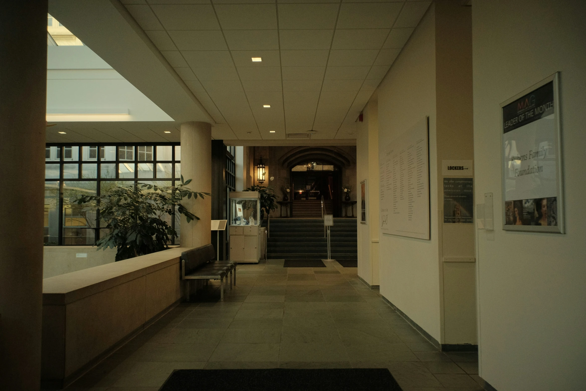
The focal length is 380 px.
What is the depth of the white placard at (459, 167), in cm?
391.8
